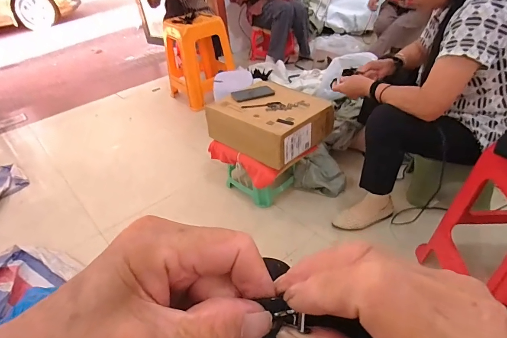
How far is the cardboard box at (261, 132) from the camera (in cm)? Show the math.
Endpoints: (208, 105), (322, 141)
Actual size ≈ 47.4 cm
Size in the image = sqrt((322 - 208)^2 + (141 - 105)^2) = 120 px
Focal length ≈ 320 px
Depth = focal length * actual size / size in the image = 320 * 47.4 / 120 = 126.4 cm
